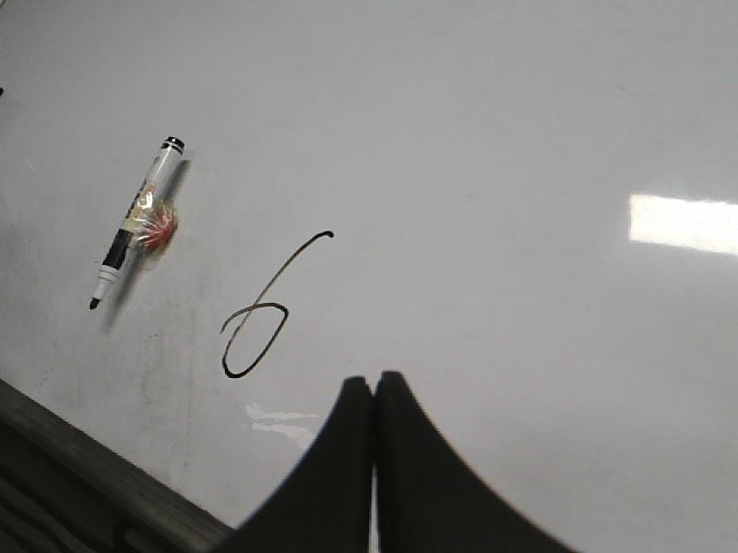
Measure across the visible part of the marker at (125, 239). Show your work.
Real size ≈ 14.2 cm
Edge pixels: (90, 308), (178, 138)
Apparent size = √((178 - 90)² + (308 - 138)²) = 191 px
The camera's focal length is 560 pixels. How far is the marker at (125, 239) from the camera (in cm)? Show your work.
Distance = focal length · real size / apparent size = 560 · 14.2 / 191 = 41.6 cm
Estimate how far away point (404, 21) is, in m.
0.411
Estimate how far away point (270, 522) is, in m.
0.067
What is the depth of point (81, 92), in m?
0.599
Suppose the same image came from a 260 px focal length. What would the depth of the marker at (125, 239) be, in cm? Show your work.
Distance = focal length · real size / apparent size = 260 · 14.2 / 191 = 19.3 cm
